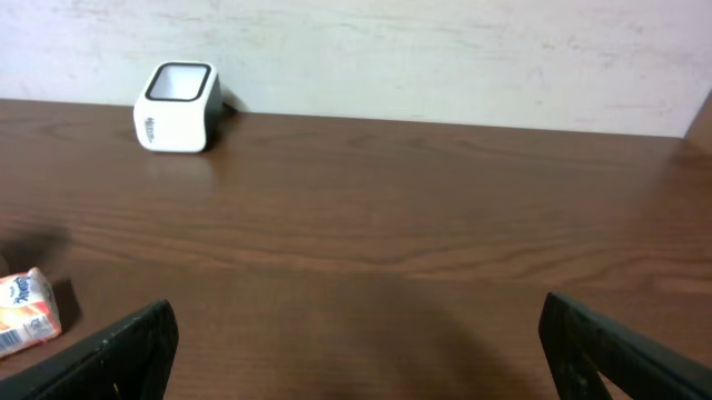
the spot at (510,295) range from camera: 0.298 metres
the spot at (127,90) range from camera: 0.572 metres
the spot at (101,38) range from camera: 0.530 metres
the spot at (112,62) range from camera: 0.549 metres
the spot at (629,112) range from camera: 0.557 metres
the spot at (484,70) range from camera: 0.532 metres
